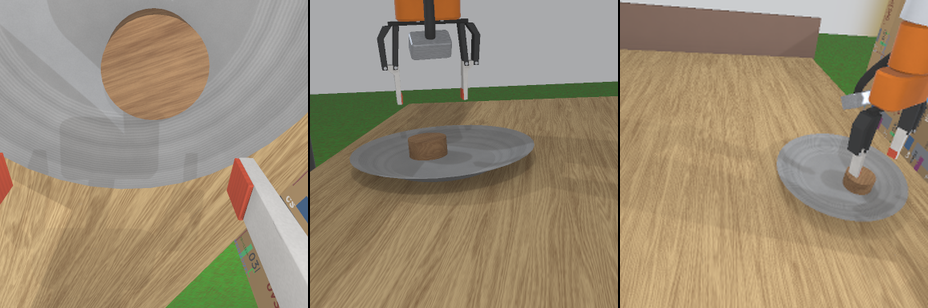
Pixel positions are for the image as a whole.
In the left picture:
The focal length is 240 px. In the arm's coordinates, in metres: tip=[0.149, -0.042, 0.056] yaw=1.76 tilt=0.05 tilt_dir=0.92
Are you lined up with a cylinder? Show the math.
Cylinder: at (154, 64)
Going straight down, the gripper lands at: (126, 94)
Error right in the picture ≈ 0.016 m
Error up in the picture ≈ 0.029 m
Picture right, in the arm's axes = (cos(yaw), sin(yaw)) = (cos(1.76), sin(1.76)) = (-0.188, 0.982)
Picture up, in the arm's axes = (-sin(yaw), cos(yaw)) = (-0.982, -0.188)
Move = error right · picture right + error up · picture up = 0.016 · (-0.188, 0.982) + 0.029 · (-0.982, -0.188) = (-0.031, 0.010) m
Target = tip + move = (0.149, -0.042) + (-0.031, 0.010) = (0.118, -0.032) m
Length of the move = √((-0.031)² + 0.010²) = 0.033 m
Lined up (within 0.02 m)? 0.033 ≥ 0.02, so no
